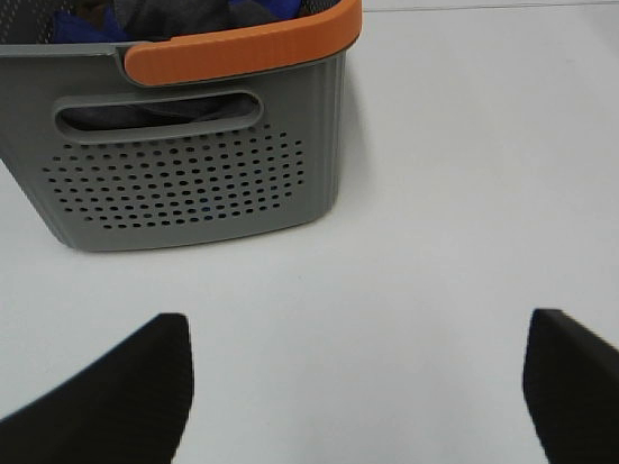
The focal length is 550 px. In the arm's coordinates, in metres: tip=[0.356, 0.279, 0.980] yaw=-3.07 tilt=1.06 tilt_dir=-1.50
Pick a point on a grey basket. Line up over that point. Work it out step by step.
Grey basket: at (192, 184)
Going straight down, the gripper lands: below the picture
Error right in the picture ≈ -0.110 m
Error up in the picture ≈ 0.205 m
Picture right, in the arm's axes = (cos(yaw), sin(yaw)) = (cos(-3.07), sin(-3.07)) = (-0.997, -0.072)
Picture up, in the arm's axes = (-sin(yaw), cos(yaw)) = (0.072, -0.997)
Move = error right * picture right + error up * picture up = -0.110 * (-0.997, -0.072) + 0.205 * (0.072, -0.997) = (0.124, -0.196) m
New position = tip + move = (0.356, 0.279) + (0.124, -0.196) = (0.480, 0.083) m
Length of the move = sqrt(0.124^2 + (-0.196)^2) = 0.232 m
Lined up already (within 0.02 m)? 0.232 >= 0.02, so no
